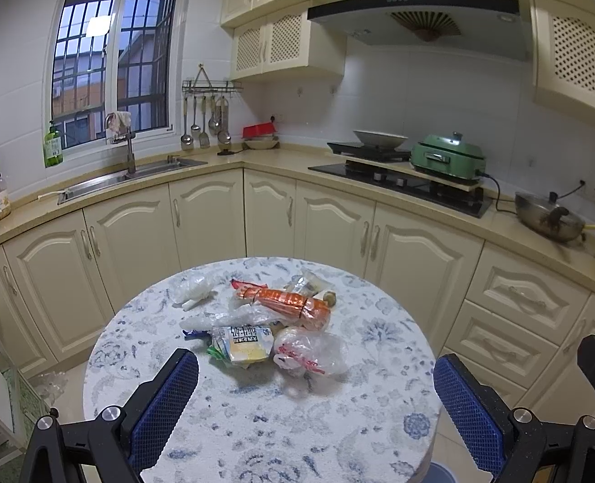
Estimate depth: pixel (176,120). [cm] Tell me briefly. In this image, the depth of pixel (176,120) is roughly 163.5 cm.
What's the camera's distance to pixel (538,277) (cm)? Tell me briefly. The depth of pixel (538,277) is 59.6 cm.
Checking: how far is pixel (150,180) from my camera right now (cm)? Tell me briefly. Measured from the camera, pixel (150,180) is 114.9 cm away.
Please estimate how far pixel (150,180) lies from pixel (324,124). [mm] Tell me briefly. The distance of pixel (150,180) from pixel (324,124) is about 1084 mm.
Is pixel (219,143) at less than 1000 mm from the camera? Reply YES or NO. NO
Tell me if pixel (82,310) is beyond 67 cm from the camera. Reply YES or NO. YES
